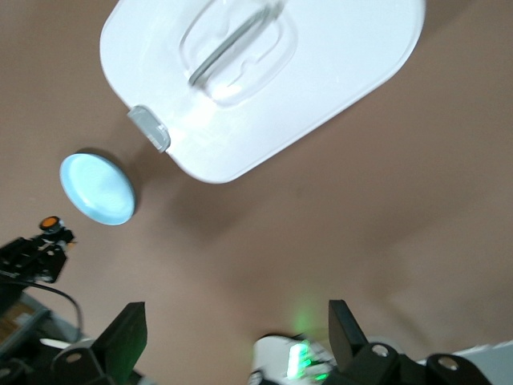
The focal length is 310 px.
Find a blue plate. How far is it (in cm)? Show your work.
Position in the image: (94, 184)
Edges: (67, 157), (128, 218)
Apparent span = √((128 − 67)² + (218 − 157)²) = 86 px
Physical span ≈ 18.5 cm
Distance = focal length × physical span / apparent span = 310 × 18.5 / 86 = 66.7 cm
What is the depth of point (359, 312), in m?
0.685
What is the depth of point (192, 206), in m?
0.660
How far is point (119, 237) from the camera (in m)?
0.783
